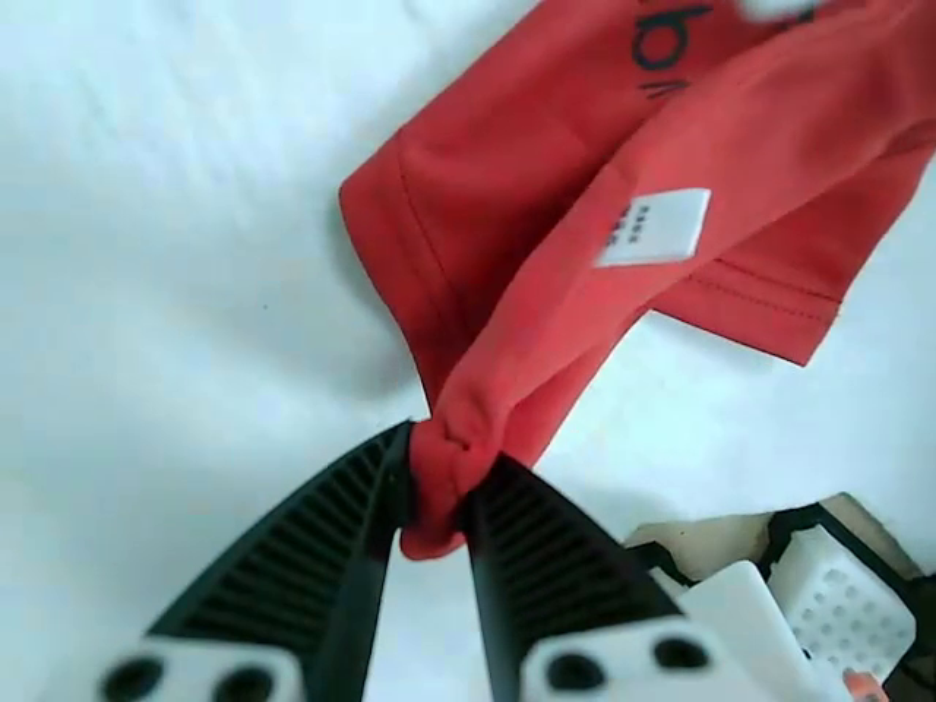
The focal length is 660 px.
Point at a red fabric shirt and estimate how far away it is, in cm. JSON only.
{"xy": [483, 212], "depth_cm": 14.7}
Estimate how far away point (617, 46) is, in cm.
14.0
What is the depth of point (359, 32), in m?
0.146
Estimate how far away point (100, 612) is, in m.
0.222
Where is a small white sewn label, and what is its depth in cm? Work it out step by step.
Position in the image: (658, 230)
Endpoints: (651, 194), (656, 263)
Size in pixels = sqrt((656 - 651)**2 + (263 - 194)**2) = 69 px
Real size ~ 1.4 cm
Distance from the camera = focal length * real size / size in pixels = 660 * 1.4 / 69 = 13.4 cm
